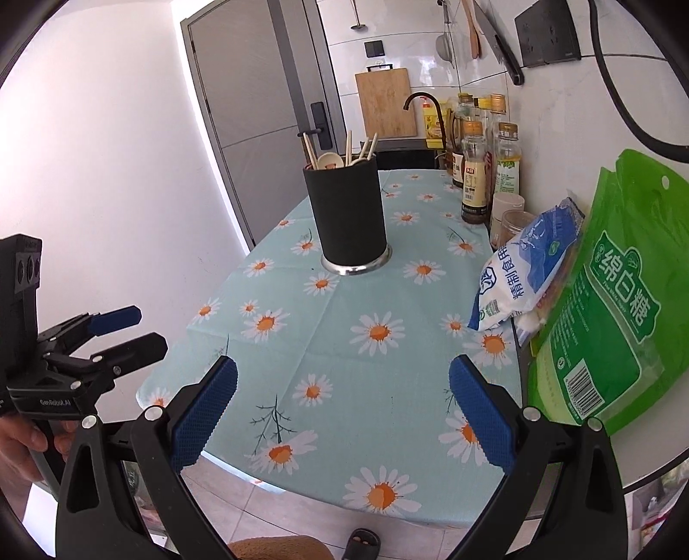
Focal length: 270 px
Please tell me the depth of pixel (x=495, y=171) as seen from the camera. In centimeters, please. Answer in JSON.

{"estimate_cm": 37.1}

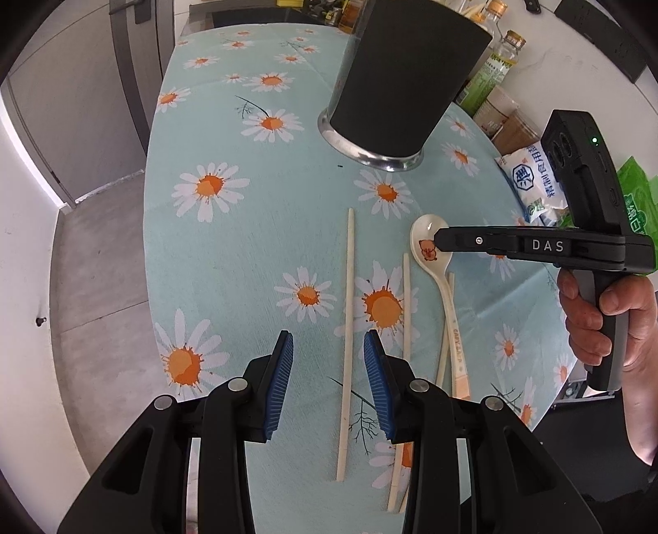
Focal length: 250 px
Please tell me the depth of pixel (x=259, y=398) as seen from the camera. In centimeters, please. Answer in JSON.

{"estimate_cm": 7.5}

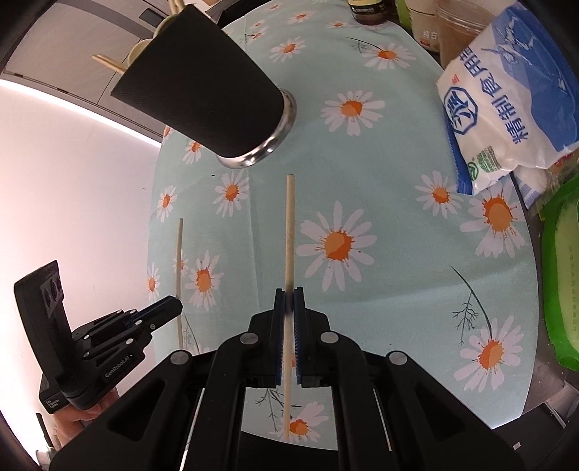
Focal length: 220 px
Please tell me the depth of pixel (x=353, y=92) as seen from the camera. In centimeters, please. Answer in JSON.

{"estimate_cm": 18.3}

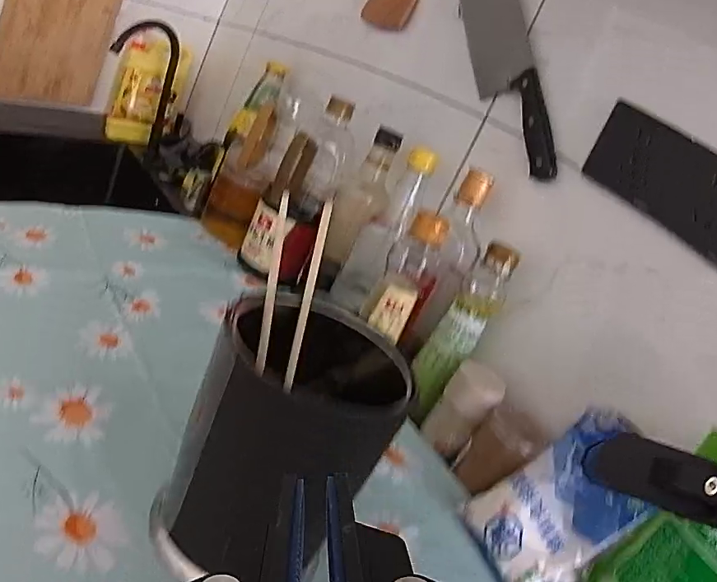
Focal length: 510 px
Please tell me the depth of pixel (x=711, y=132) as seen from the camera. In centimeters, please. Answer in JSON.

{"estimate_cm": 36.5}

